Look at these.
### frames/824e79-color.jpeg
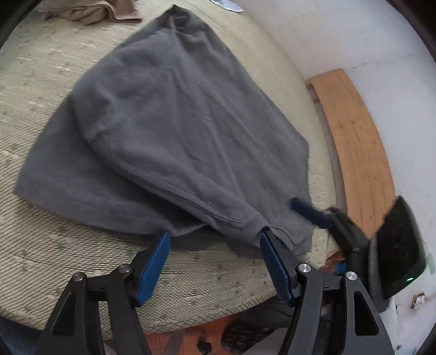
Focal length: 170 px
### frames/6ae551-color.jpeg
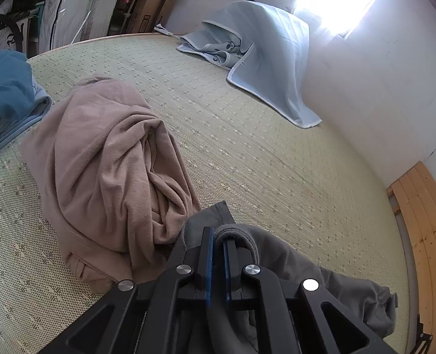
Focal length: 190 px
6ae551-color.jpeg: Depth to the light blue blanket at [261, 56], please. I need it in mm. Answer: Maybe 714 mm.
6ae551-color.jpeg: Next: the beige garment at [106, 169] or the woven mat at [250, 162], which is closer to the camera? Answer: The beige garment is the nearer one.
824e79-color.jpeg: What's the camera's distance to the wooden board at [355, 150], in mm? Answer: 926 mm from the camera.
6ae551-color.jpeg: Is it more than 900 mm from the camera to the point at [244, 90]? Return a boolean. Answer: False
